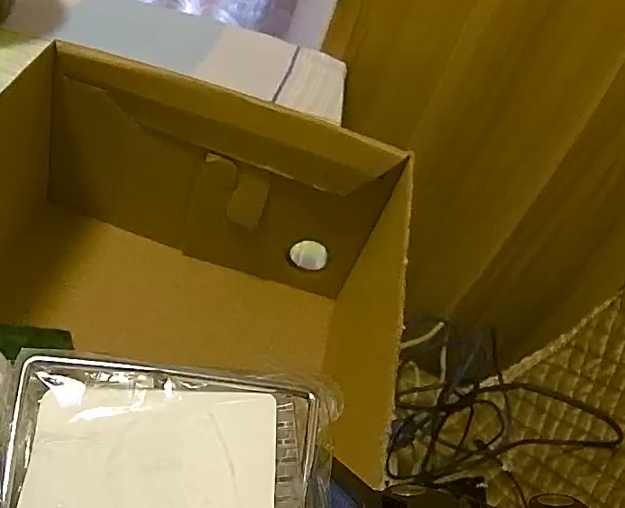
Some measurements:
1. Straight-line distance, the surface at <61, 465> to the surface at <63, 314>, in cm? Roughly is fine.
28cm
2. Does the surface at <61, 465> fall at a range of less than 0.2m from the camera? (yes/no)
Yes
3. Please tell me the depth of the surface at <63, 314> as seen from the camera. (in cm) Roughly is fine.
37cm
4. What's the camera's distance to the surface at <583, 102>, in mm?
679mm
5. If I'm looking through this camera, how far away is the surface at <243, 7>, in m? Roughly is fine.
1.49m
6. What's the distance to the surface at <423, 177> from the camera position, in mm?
775mm
